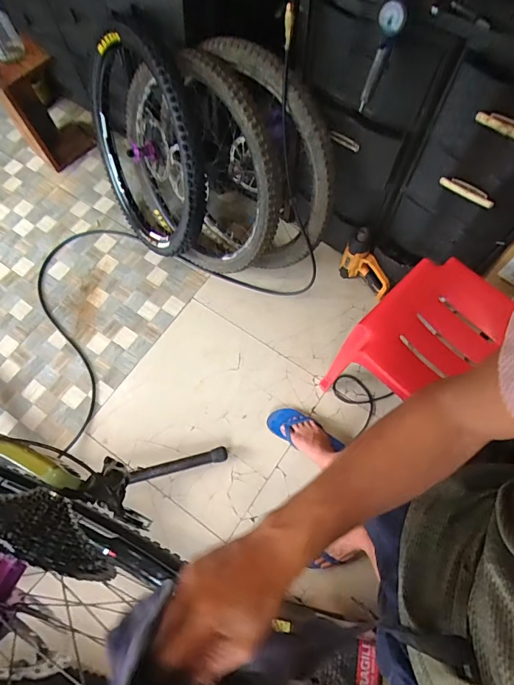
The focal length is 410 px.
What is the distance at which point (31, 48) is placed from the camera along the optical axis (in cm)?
155.4

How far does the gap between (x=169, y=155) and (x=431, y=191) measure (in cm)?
82.3

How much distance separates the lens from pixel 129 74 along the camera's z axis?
1.26 meters

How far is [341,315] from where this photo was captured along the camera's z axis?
147.0 cm

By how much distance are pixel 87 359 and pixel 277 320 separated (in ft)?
2.25

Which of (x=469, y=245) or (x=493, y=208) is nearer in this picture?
(x=493, y=208)

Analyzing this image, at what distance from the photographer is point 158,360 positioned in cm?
141.9

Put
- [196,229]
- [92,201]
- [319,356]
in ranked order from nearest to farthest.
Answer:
[196,229] → [319,356] → [92,201]

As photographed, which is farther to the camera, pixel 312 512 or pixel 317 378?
pixel 317 378

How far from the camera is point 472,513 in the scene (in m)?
0.45

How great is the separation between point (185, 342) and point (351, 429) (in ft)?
2.09

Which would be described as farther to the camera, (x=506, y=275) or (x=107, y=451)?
(x=107, y=451)

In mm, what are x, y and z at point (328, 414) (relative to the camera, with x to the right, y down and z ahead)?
(233, 235, 1344)

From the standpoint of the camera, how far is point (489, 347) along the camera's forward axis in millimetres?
1055

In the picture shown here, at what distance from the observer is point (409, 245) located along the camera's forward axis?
1.29 m

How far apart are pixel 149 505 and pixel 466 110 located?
1269 mm

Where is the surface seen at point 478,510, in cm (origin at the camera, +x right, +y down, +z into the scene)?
(24.2, 18.3, 44.8)

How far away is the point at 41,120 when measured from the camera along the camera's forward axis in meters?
1.60

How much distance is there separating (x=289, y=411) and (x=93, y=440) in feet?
2.14

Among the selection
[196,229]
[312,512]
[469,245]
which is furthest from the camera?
[196,229]

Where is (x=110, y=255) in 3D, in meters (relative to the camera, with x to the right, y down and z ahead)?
(-0.569, -0.335, 1.586)

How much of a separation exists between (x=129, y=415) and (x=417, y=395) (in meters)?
1.15

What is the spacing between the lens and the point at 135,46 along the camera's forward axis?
1.12 m
